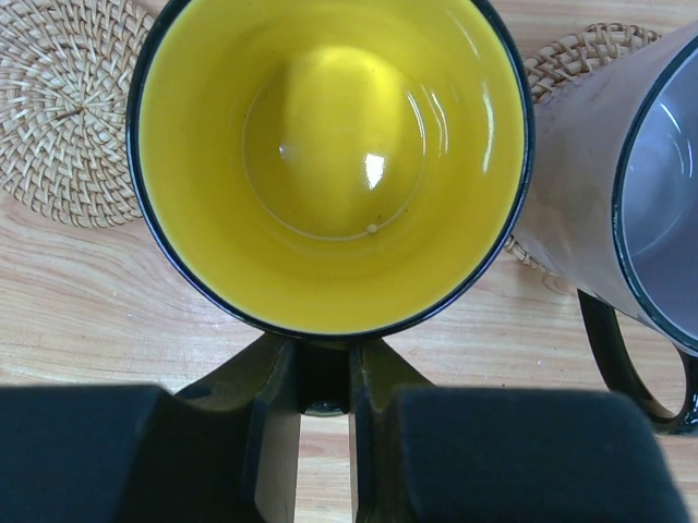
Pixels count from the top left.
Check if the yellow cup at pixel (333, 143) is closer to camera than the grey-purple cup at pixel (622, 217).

no

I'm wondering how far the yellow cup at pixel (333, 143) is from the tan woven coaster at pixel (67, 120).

approx. 12.2cm

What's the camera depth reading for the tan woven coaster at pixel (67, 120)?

approx. 17.5cm

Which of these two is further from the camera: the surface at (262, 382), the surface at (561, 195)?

the surface at (561, 195)

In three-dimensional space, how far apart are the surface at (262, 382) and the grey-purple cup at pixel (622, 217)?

approx. 8.9cm

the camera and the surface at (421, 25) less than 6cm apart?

no

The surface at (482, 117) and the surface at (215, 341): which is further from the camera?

the surface at (215, 341)

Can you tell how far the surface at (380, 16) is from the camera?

approx. 10.8cm

